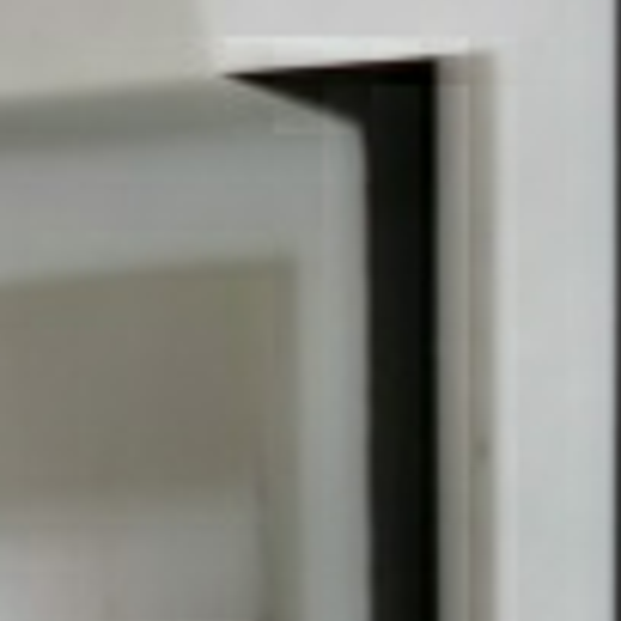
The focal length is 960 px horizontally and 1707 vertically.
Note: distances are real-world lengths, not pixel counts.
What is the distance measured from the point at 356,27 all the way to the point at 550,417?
5.1 cm

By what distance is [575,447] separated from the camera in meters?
0.169

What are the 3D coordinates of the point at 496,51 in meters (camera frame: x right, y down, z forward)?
(0.030, -0.024, 0.159)

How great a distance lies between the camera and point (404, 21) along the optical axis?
15.4 centimetres

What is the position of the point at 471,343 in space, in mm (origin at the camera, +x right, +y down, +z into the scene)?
(28, 3, 172)

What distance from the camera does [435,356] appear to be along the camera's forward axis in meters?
0.185

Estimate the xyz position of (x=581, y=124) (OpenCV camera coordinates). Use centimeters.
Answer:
(4.5, -1.7, 16.3)

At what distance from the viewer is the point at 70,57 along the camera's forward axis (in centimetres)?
14.3

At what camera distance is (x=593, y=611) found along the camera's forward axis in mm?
172

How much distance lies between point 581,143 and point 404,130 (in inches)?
1.29

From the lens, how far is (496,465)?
167mm

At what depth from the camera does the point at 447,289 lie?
7.07 inches

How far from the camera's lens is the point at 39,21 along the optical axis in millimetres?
142

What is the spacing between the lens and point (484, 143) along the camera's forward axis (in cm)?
16.5
